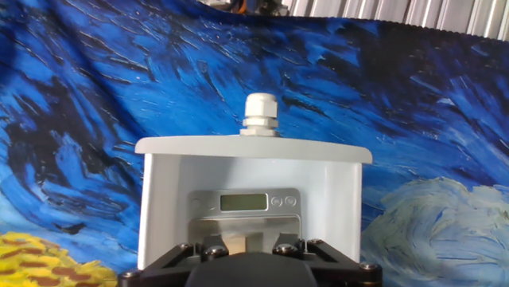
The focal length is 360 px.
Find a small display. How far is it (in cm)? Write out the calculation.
Position in the image: (247, 202)
Opposite edges: (220, 202), (266, 202)
Size in the image = 266 - 220 = 46 px
True size ~ 4.2 cm
Depth = focal length * true size / size in the image = 360 * 4.2 / 46 = 32.9 cm
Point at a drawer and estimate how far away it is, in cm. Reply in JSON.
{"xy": [159, 198], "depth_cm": 27.5}
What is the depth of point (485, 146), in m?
0.446
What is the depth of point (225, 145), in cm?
25.3
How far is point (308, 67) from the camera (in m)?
0.446
